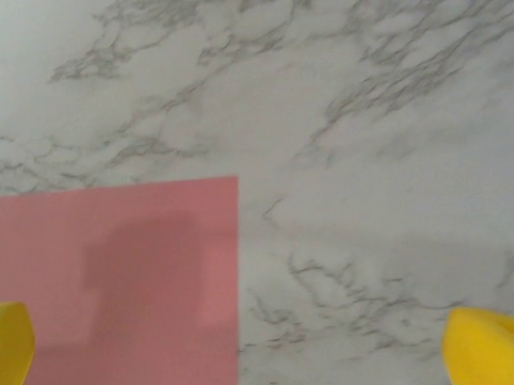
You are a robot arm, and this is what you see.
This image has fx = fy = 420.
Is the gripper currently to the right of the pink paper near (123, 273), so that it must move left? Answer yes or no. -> Yes
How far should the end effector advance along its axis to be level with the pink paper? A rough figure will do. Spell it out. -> Twelve centimetres
